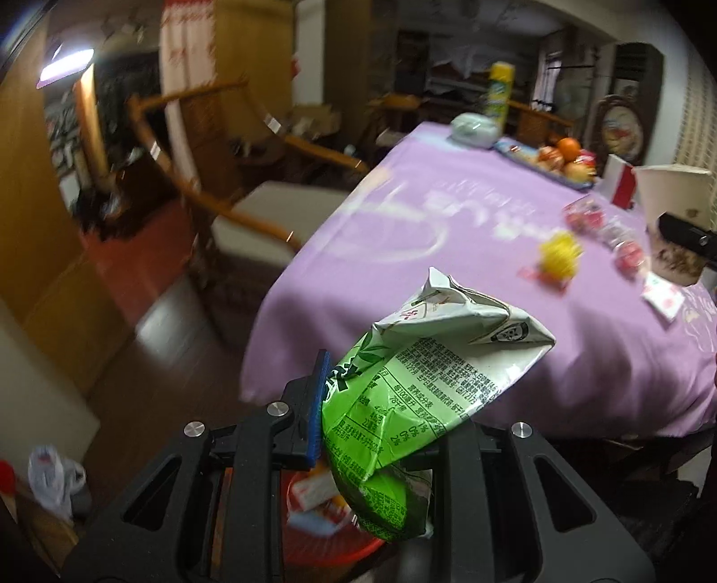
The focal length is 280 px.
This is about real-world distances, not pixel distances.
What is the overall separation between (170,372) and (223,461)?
1221 millimetres

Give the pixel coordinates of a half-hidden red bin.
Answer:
[332, 545]

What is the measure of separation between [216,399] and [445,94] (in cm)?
438.2

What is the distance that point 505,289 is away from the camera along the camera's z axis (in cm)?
22.8

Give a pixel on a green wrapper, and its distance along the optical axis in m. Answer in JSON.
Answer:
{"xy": [421, 386], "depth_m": 0.077}

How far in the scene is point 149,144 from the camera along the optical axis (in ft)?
1.583

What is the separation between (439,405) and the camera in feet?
0.231

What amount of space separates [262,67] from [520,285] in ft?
7.579

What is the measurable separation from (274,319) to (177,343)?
117.6 cm

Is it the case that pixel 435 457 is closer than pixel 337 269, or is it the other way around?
pixel 435 457

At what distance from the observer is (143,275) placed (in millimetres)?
1565

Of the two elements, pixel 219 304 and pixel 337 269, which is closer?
pixel 337 269

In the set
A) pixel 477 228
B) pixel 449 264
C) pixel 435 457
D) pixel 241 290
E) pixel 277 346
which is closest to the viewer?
pixel 435 457

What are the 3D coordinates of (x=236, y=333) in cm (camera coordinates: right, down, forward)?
(-54.0, 20.1, 111.9)

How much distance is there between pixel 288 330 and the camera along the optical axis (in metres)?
0.215

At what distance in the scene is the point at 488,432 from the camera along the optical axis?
68mm

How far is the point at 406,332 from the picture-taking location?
0.090 meters

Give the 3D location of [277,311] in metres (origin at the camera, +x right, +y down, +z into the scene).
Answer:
(-0.065, 0.019, 0.211)

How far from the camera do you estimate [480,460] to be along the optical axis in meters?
0.054
